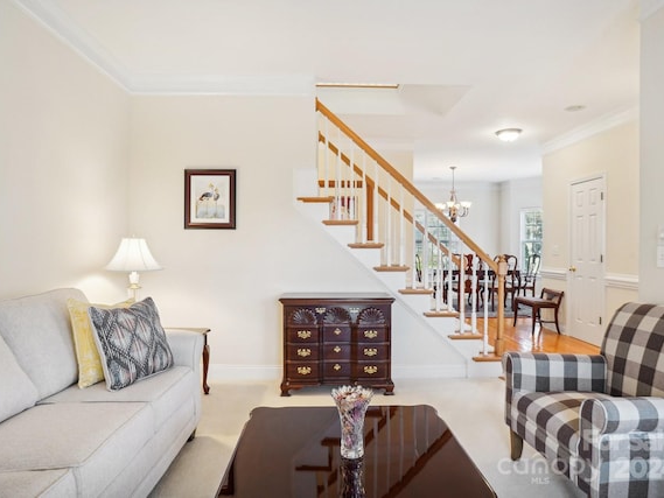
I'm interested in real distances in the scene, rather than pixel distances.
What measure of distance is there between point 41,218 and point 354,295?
7.84 ft

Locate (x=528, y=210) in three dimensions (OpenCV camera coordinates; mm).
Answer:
(4533, -891, 9950)

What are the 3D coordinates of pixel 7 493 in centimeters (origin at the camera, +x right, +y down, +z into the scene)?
(-93, 70, 123)

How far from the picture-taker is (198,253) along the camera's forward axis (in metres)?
3.95

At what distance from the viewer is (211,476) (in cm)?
226

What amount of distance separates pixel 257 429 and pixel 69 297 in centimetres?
146

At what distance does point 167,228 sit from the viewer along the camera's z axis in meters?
3.94

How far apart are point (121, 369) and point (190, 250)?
189cm

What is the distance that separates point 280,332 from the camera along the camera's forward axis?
3.97 meters

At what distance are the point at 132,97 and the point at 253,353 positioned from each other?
2.60m

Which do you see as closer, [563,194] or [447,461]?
[447,461]

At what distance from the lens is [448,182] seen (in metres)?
10.3

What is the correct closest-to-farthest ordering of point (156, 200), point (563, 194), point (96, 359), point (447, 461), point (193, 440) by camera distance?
point (447, 461), point (96, 359), point (193, 440), point (156, 200), point (563, 194)

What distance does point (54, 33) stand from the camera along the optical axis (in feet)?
9.18

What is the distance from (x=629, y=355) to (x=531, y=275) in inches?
267

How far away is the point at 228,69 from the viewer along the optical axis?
370 cm

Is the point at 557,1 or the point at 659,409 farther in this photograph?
the point at 557,1

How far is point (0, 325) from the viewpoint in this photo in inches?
77.8

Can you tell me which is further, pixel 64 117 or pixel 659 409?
pixel 64 117

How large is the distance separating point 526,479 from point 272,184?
2.93 meters

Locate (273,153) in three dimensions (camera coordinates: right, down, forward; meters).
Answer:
(-0.54, -0.88, 3.94)

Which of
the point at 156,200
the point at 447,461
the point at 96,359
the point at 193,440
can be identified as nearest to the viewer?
the point at 447,461

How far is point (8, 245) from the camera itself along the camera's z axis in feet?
7.99
